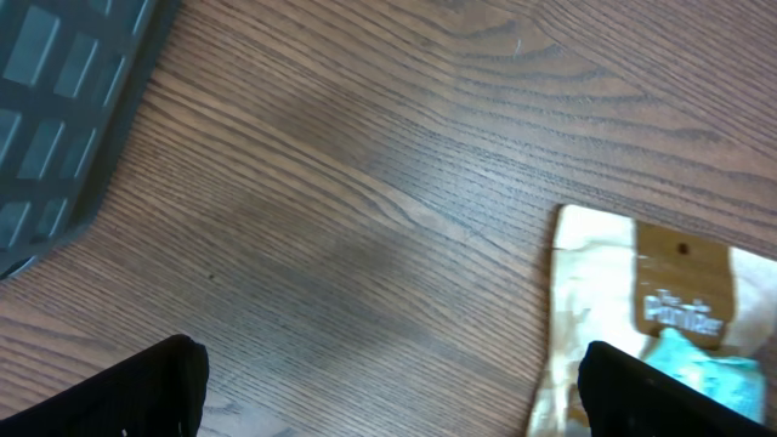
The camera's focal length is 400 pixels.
Question: relative position of the teal packet wrt fingertips in gripper coords
[cm] Positive means left and down and forward.
Answer: [-21.3, +12.6, +10.7]

